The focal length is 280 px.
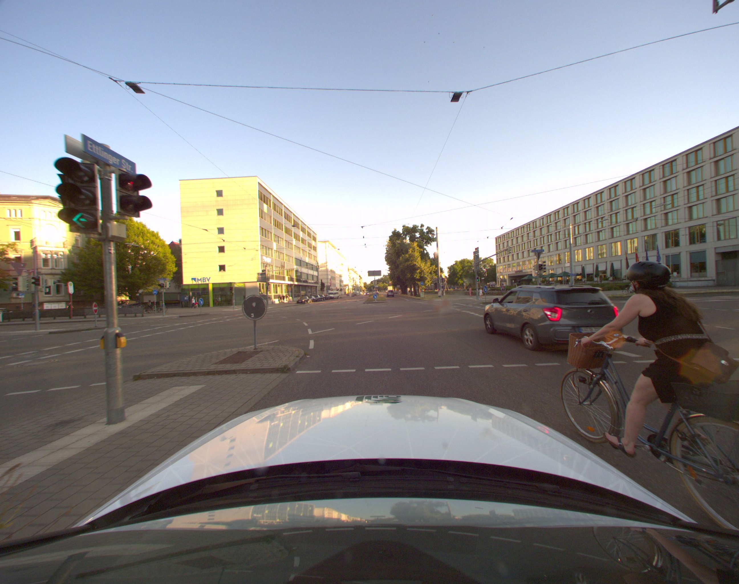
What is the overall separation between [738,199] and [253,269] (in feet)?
248

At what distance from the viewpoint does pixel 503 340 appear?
8274 millimetres

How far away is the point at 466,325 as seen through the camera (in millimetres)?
11494

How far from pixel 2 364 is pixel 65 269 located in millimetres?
48196

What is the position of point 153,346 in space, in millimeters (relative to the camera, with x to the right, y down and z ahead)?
(-7698, 1942, 9610)

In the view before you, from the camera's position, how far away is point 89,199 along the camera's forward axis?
323 centimetres

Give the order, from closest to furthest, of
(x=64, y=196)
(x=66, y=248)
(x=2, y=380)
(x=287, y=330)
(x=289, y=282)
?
(x=64, y=196)
(x=2, y=380)
(x=287, y=330)
(x=66, y=248)
(x=289, y=282)

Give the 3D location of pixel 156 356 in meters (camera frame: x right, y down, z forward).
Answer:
(-6.19, 1.86, 7.86)

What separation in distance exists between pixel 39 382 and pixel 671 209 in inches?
2991

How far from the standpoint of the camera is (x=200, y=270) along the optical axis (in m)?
49.1

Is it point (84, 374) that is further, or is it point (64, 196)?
point (84, 374)

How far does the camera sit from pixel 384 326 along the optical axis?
1170cm

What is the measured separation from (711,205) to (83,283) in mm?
94333

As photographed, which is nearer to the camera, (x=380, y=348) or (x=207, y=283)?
(x=380, y=348)

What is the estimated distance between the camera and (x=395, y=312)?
1856 centimetres

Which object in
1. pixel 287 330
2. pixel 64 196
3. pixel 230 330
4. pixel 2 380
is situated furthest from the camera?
pixel 230 330

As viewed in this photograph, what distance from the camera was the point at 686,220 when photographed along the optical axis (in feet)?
154

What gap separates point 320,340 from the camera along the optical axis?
918cm

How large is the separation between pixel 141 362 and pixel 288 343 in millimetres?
3699

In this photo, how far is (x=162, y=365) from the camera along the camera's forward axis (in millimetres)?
6131

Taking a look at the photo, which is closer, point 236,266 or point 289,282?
point 236,266

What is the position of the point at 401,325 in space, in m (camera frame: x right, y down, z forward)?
(1.13, 1.51, 11.91)

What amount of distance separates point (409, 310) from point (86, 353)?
15.8 meters
